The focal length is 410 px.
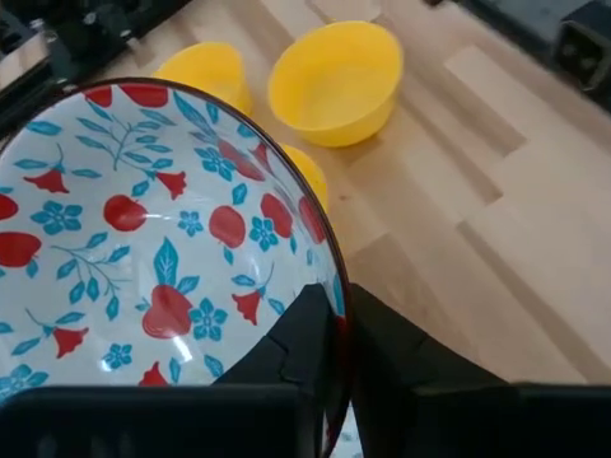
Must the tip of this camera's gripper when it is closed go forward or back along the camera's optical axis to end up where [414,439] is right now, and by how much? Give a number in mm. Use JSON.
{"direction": "back", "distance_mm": 52}

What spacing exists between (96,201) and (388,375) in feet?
0.373

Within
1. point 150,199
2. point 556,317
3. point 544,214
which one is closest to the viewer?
point 150,199

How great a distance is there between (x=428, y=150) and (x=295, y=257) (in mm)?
255

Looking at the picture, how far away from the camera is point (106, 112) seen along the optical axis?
4.44 inches

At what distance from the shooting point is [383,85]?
0.369 meters

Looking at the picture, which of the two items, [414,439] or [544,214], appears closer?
[414,439]

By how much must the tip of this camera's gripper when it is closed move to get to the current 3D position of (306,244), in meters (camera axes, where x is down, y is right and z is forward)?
(-0.015, -0.008, 0.011)

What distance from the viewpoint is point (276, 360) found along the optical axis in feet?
0.214

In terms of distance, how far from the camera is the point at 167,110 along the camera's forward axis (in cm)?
11.1

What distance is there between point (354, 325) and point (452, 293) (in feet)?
0.762

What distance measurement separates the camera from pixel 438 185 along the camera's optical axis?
333 millimetres

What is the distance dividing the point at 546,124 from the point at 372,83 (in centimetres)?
15.1

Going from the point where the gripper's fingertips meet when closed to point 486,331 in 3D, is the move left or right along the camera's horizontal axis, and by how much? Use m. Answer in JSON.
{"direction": "right", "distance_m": 0.114}

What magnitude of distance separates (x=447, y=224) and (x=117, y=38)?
48.9 centimetres

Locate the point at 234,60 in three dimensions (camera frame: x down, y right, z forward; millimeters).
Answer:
(-169, -71, 412)

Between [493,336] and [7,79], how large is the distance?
757 millimetres

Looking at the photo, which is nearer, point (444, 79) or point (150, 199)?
point (150, 199)

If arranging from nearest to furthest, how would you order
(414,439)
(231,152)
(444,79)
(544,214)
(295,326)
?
(414,439)
(295,326)
(231,152)
(544,214)
(444,79)

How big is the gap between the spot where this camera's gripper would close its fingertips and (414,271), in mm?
215

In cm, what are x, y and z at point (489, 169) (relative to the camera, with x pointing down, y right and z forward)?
(-4.6, 14.4, 32.4)

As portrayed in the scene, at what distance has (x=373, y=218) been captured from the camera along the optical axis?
34.0 cm

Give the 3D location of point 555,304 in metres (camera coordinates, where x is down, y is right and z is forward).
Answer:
(0.050, 0.165, 0.272)

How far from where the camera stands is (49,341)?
0.136 m

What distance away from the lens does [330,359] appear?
0.083 meters

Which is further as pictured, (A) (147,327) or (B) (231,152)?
(A) (147,327)

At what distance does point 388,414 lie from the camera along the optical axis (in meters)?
0.068
